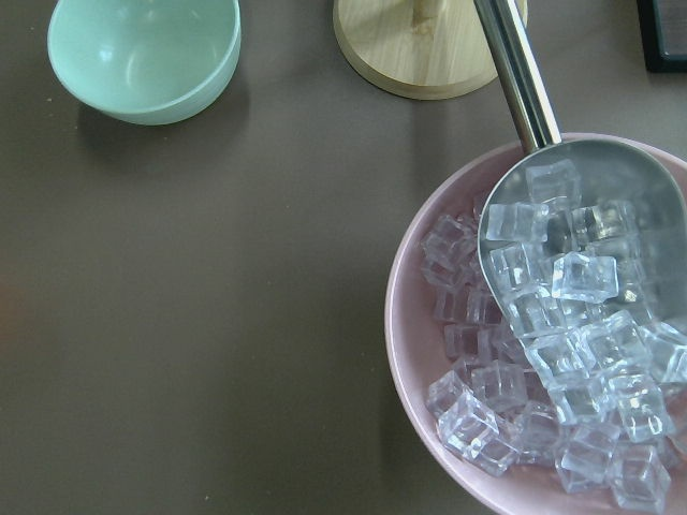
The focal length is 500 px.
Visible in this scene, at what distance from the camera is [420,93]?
36.8 cm

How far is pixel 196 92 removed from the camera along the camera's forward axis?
0.33 meters

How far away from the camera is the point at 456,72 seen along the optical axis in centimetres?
36.3

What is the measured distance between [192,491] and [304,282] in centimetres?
15.3

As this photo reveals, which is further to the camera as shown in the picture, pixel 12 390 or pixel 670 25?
pixel 670 25

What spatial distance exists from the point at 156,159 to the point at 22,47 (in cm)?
15.7

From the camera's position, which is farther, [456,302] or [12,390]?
[12,390]

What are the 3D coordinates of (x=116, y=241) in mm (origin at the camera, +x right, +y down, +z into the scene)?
(-165, -10, 360)

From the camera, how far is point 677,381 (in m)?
0.24

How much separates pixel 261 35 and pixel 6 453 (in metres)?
0.35

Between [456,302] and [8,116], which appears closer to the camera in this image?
[456,302]

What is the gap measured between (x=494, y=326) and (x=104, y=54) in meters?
0.34

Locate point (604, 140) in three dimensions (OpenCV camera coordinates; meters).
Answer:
(0.124, -0.055, 0.235)

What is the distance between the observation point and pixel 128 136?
0.38 m

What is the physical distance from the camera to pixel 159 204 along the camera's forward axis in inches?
14.37

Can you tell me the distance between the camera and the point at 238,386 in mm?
333

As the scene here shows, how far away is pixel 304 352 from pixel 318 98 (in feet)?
0.63

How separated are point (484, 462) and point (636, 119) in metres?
0.27

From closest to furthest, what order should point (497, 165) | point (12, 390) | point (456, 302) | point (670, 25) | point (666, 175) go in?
1. point (666, 175)
2. point (497, 165)
3. point (456, 302)
4. point (12, 390)
5. point (670, 25)

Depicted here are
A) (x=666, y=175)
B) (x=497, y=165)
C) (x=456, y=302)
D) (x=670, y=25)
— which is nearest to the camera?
(x=666, y=175)

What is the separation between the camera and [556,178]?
0.26 meters

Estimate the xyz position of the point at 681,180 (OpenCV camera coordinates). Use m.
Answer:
(0.175, -0.039, 0.257)

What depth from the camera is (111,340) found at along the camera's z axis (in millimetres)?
344
